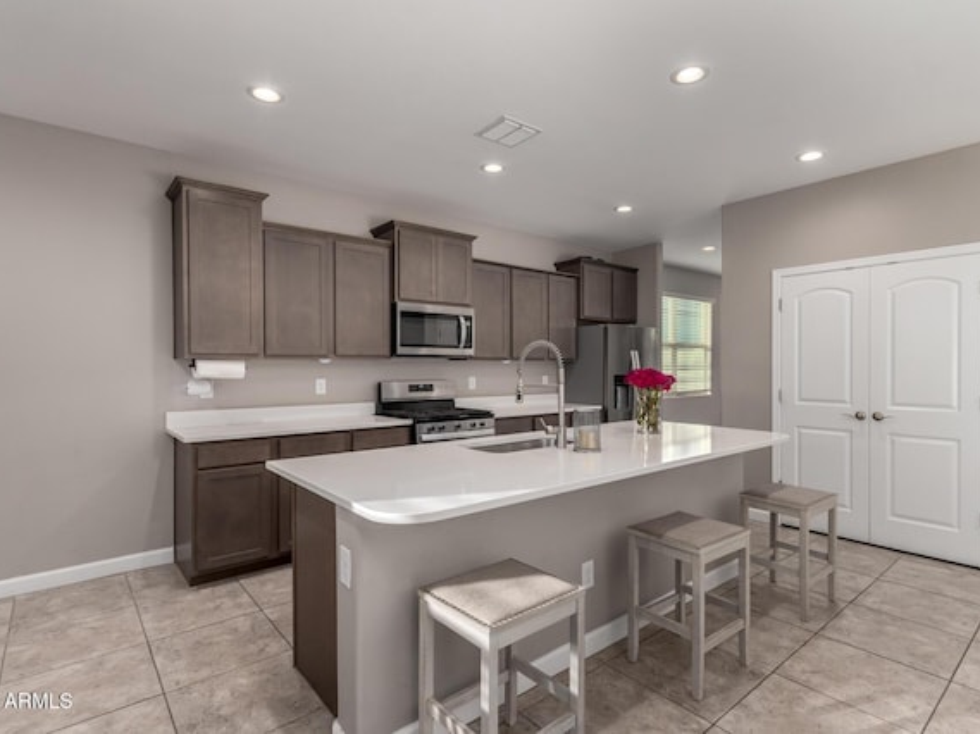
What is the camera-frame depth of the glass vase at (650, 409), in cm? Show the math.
Edge pixels: (649, 389), (647, 433)
Real span parallel to the image plane ≈ 24.7 cm
Span in the image = sqrt((649 - 647)^2 + (433 - 389)^2) = 44 px
Focal length ≈ 530 px
Depth = focal length * real span / span in the image = 530 * 24.7 / 44 = 297.5 cm
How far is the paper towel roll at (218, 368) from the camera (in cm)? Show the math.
Edge pixels: (191, 369), (246, 370)
Real span parallel to the image plane ≈ 34.9 cm
Span in the image = sqrt((246 - 191)^2 + (370 - 369)^2) = 55 px
Depth = focal length * real span / span in the image = 530 * 34.9 / 55 = 336.3 cm
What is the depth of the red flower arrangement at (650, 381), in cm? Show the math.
Edge pixels: (625, 376), (676, 381)
Real span parallel to the image plane ≈ 27.6 cm
Span in the image = sqrt((676 - 625)^2 + (381 - 376)^2) = 51 px
Depth = focal length * real span / span in the image = 530 * 27.6 / 51 = 286.8 cm
